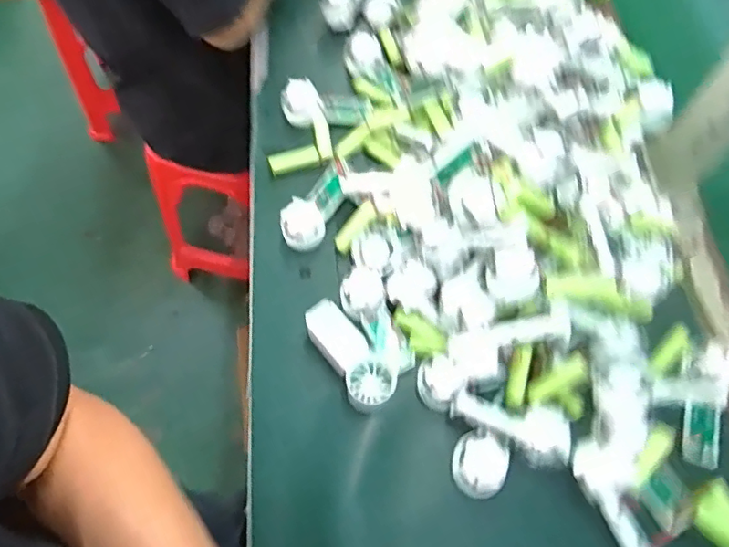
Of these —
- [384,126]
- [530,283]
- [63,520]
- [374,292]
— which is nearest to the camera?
[63,520]

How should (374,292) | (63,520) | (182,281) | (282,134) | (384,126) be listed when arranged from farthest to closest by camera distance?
(182,281)
(282,134)
(384,126)
(374,292)
(63,520)

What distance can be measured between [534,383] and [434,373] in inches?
3.13

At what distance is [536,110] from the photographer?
1.572 feet

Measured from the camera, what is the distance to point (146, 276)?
1.367 meters

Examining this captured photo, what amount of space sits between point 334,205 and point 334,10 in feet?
0.873

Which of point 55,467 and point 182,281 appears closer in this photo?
point 55,467

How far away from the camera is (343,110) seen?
595 millimetres

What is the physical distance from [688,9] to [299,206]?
32.21 inches

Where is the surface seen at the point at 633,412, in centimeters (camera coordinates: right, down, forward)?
(19.7, 10.2, 41.5)

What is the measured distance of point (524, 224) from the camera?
0.418 metres

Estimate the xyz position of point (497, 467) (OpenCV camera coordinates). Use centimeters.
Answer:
(9.8, 14.2, 41.1)

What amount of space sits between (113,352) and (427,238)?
109.2 cm

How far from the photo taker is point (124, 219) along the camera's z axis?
4.757ft

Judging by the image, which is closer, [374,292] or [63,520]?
[63,520]

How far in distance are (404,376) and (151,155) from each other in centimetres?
77.4

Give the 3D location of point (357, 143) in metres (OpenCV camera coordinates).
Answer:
(-0.008, -0.136, 0.573)

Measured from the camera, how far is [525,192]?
1.446 feet

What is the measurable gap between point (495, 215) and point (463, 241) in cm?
3.3

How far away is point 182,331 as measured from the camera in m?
1.310

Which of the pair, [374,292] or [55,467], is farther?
[374,292]

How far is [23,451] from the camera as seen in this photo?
30.0cm

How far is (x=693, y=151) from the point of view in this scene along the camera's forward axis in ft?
1.659
